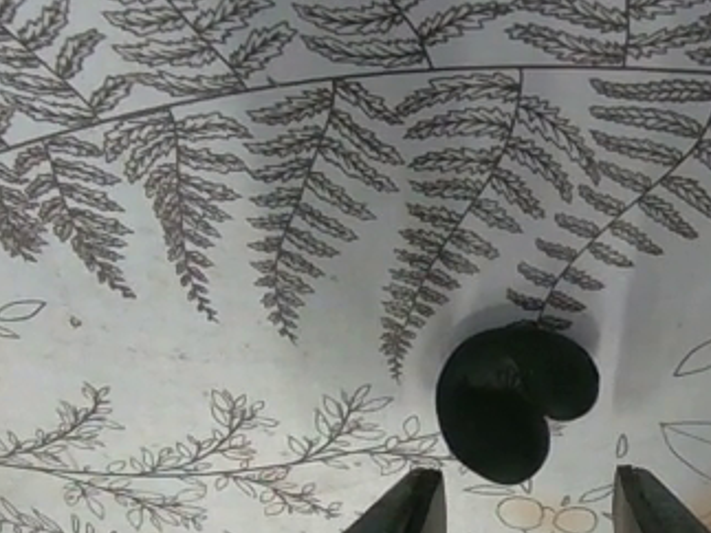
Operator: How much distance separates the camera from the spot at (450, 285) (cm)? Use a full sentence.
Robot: The z-distance from the camera to the spot at (450, 285) is 15 centimetres.
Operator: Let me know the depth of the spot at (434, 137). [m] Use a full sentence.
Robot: In camera coordinates, the spot at (434, 137) has a depth of 0.13 metres.
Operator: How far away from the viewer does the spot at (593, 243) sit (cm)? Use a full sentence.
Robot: The z-distance from the camera to the spot at (593, 243) is 14 centimetres.
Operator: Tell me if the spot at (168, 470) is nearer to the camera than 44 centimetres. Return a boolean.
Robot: True
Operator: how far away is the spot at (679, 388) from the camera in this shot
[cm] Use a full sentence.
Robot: The spot at (679, 388) lies at roughly 15 centimetres from the camera.
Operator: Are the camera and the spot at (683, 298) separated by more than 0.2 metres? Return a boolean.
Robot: False
